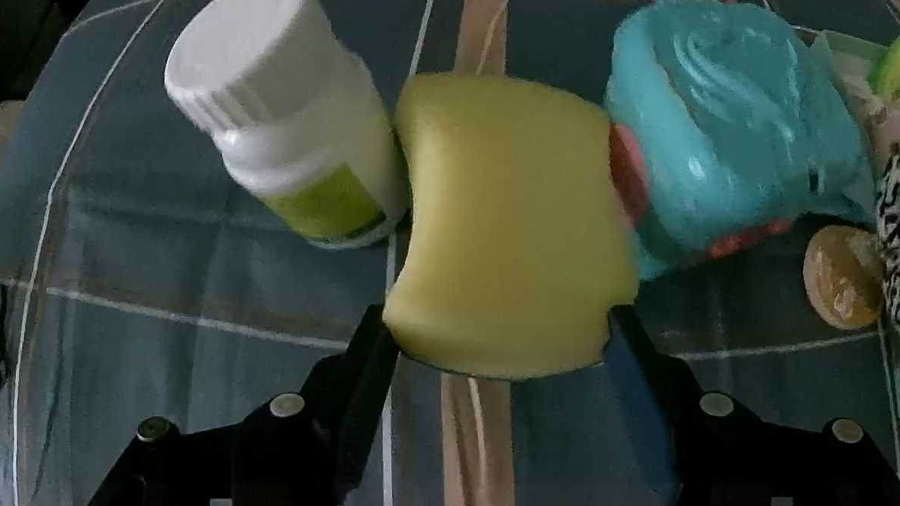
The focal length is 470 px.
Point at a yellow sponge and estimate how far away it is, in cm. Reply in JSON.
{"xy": [510, 222], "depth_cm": 12.1}
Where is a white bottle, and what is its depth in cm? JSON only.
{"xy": [285, 107], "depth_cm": 11.8}
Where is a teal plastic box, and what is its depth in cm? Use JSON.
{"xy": [845, 61], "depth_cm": 24.4}
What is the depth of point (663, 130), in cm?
12.4
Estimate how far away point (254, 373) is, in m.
0.156
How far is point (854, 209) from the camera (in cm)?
18.0
